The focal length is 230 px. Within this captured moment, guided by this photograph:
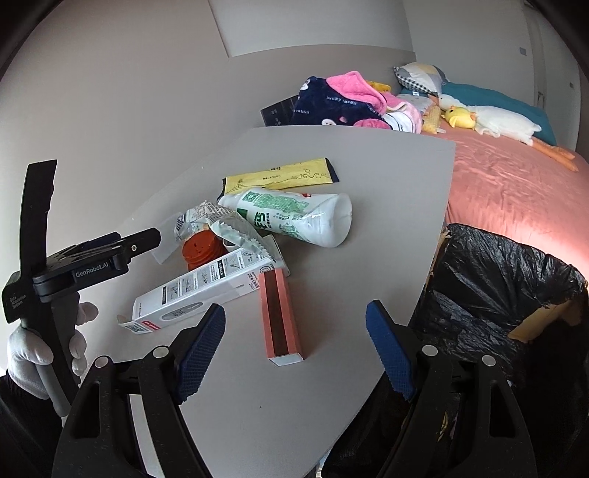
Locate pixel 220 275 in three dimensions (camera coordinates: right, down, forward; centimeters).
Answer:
(-5.6, 2.1, 16.2)

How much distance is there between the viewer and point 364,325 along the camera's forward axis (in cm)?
13.8

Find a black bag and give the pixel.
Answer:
(497,294)

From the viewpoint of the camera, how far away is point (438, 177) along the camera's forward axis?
22.3 cm

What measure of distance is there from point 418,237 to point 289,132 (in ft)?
1.202

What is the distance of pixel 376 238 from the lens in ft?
0.608

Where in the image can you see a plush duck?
(493,121)

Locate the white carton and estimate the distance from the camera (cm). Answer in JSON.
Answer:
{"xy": [199, 291], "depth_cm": 15.8}

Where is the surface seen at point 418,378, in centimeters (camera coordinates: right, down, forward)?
(4.3, 4.5, 6.0)

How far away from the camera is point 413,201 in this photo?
20.4cm

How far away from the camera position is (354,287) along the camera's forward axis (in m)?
0.159

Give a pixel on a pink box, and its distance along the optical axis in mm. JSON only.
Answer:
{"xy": [280, 316], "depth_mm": 136}

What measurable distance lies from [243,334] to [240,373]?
1.20 inches

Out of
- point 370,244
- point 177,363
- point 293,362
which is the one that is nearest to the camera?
point 177,363

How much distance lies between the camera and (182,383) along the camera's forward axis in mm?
61

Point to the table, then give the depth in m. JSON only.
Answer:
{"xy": [368, 177], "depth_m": 0.249}

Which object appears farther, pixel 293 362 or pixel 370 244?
pixel 370 244

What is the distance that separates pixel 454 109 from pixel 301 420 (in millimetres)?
1541

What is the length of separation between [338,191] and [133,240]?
0.693 ft

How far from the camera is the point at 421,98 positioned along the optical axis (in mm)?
1108

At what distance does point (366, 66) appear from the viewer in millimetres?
889

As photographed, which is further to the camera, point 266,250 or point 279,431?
point 266,250

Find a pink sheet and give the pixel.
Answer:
[515, 184]
